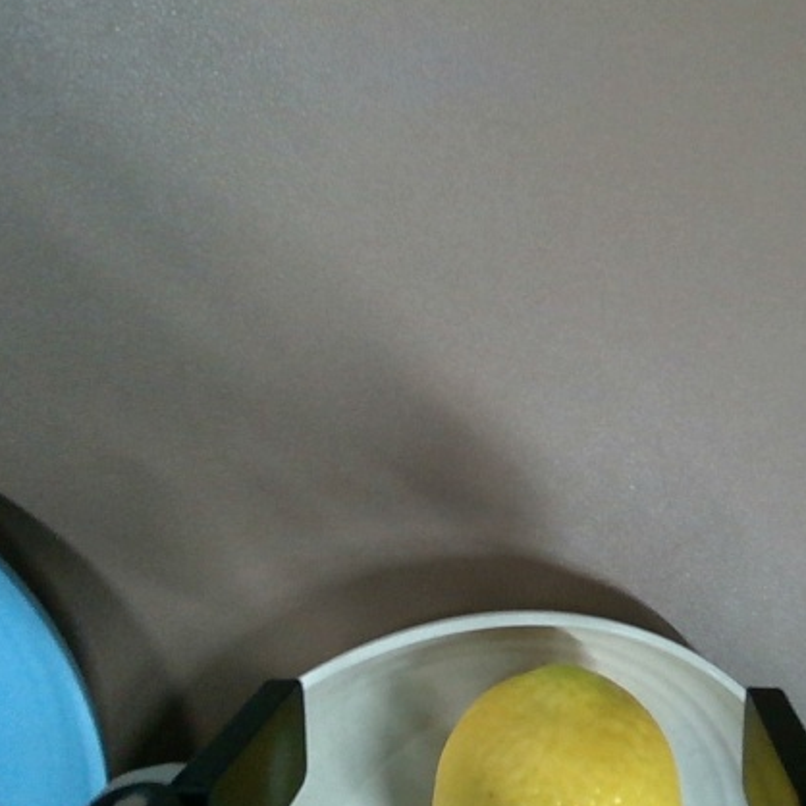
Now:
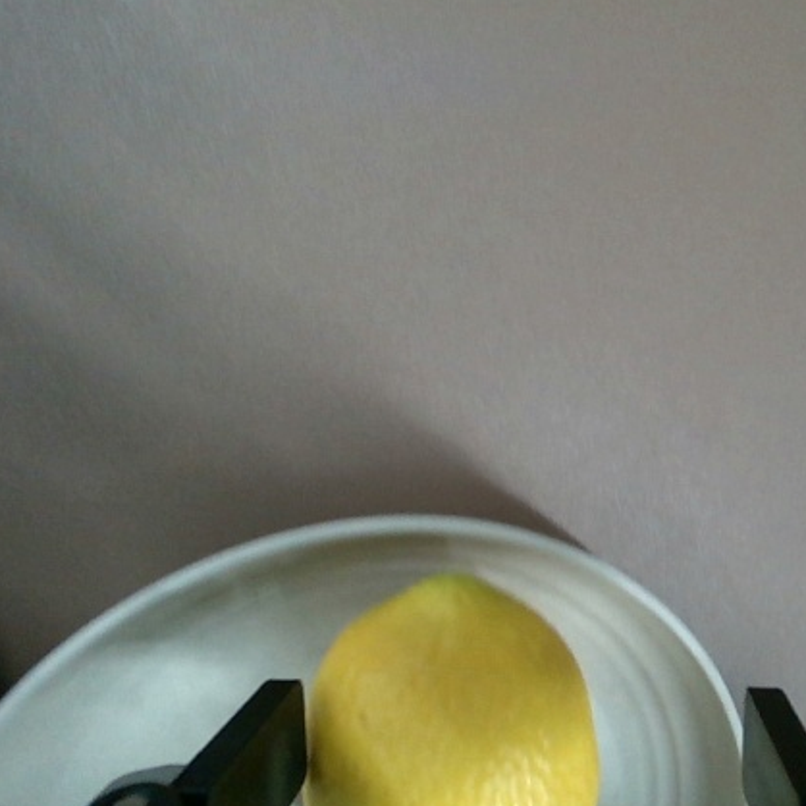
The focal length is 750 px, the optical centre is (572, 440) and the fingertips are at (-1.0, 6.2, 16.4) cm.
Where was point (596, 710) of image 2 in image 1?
[684, 790]
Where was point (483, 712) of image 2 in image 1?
[594, 797]
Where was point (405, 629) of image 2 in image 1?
[526, 717]
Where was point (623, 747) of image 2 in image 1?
out of view
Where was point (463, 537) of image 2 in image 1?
[571, 629]
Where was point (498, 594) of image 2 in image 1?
[604, 684]
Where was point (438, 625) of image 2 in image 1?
[555, 716]
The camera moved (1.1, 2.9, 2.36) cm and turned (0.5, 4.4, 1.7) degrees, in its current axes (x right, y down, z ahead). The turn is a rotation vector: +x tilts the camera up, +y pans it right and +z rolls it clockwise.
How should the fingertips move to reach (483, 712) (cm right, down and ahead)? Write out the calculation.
Match in image 1: (594, 797)
Lens distortion: small
Without the rotation = (594, 797) rotated by (-0.5, -4.4, -1.7) degrees = (547, 805)
Shift in y = 805 - 712 = 93 px
Pixels from centre = 805 - 440 = 365 px
Depth = (focal length * move down - pixels from centre * move ahead) / shift = (750 * 2.9 - 365 * 2.36) / 93 = (2175 - 861.4) / 93 = 1313.6 / 93 = 14.1 cm
Right of the camera = (x - centre x) * depth / focal length = (483 - 572) * 14.1 / 750 = -1.7 cm
Down from the camera = (y - centre y) * depth / focal length = (712 - 440) * 14.1 / 750 = 5.1 cm
From the fingertips = (right, down, depth) - fingertips = (-1.7, 5.1, 14.1) - (-1.0, 6.2, 16.4) = (-0.7, -1.1, -2.3) cm
Would the fingertips close on that exact spot? maybe
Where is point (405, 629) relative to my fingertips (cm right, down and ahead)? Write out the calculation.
Match in image 1: (526, 717)
Lens distortion: small
Without the rotation = (526, 717) rotated by (-0.5, -4.4, -1.7) degrees = (476, 729)
Shift in y = 729 - 629 = 100 px
Pixels from centre = 729 - 440 = 289 px
Depth = (focal length * move down - pixels from centre * move ahead) / shift = (750 * 2.9 - 289 * 2.36) / 100 = (2175 - 682.04) / 100 = 1492.96 / 100 = 14.9 cm
Right of the camera = (x - centre x) * depth / focal length = (405 - 572) * 14.9 / 750 = -3.3 cm
Down from the camera = (y - centre y) * depth / focal length = (629 - 440) * 14.9 / 750 = 3.8 cm
From the fingertips = (right, down, depth) - fingertips = (-3.3, 3.8, 14.9) - (-1.0, 6.2, 16.4) = (-2.3, -2.4, -1.5) cm
Would the fingertips close on that exact spot? no
